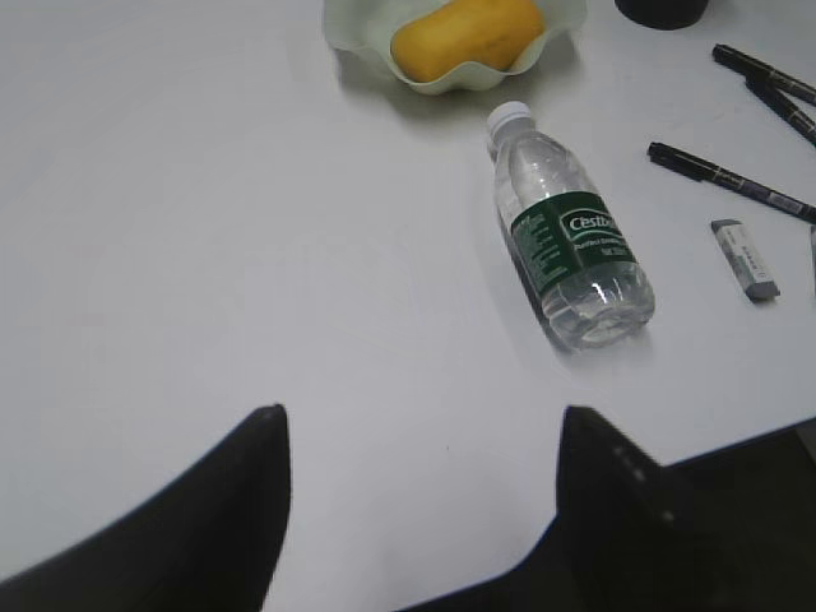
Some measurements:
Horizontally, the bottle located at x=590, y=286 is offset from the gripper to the right.
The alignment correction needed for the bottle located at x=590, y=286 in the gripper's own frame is 9.5 centimeters to the right and 5.1 centimeters down.
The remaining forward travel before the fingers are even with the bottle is 21.6 centimeters.
